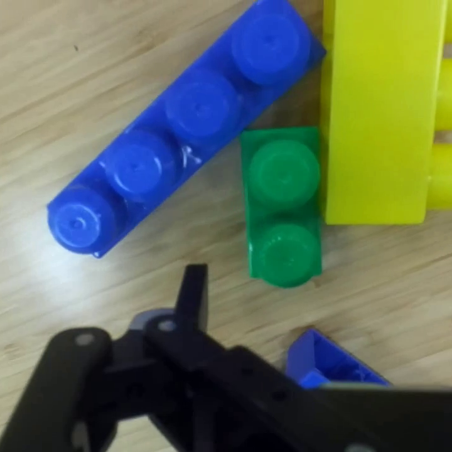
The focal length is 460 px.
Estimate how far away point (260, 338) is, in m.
0.230
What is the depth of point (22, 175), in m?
0.208
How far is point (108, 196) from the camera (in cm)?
17.8
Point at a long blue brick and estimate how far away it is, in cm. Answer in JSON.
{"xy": [265, 52], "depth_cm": 15.3}
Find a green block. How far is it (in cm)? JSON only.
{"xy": [279, 149], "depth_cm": 16.5}
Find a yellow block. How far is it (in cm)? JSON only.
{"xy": [399, 95], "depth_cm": 16.4}
